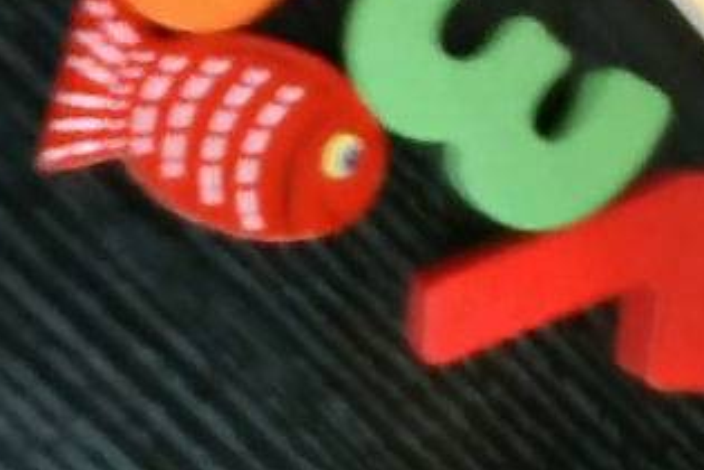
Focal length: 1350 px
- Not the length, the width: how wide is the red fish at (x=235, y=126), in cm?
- About 2.2 centimeters across.
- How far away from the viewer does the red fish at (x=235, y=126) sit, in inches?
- Its depth is about 6.1 inches.
